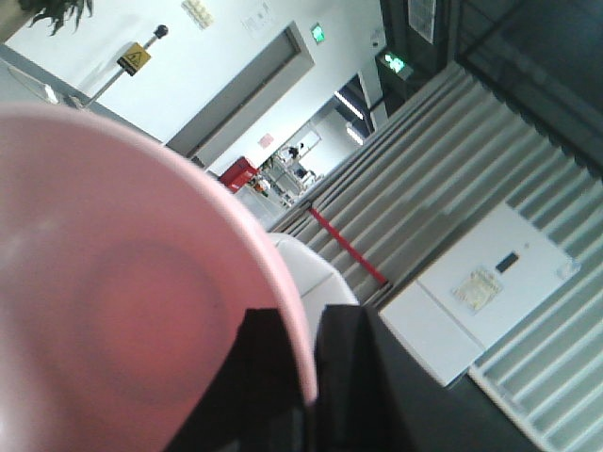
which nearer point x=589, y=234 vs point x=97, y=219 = point x=97, y=219
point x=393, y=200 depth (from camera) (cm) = 377.1
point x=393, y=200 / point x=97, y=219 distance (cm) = 372.2
